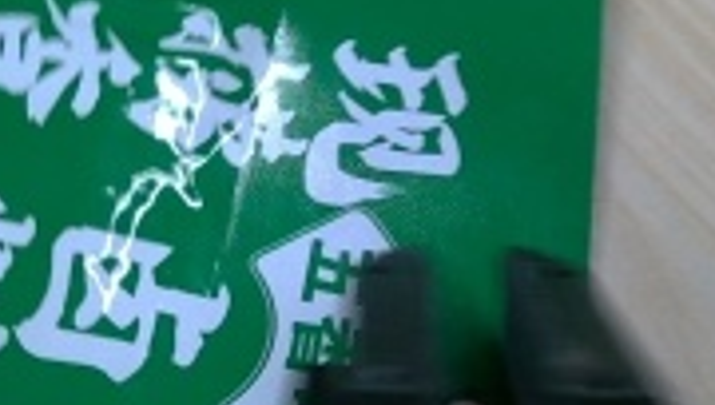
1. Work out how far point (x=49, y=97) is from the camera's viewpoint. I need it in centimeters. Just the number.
11.0
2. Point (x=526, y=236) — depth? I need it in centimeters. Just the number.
10.1
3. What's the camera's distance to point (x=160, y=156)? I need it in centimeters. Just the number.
10.6
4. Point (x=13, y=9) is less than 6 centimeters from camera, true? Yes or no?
no
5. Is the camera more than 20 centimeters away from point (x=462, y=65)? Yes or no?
no
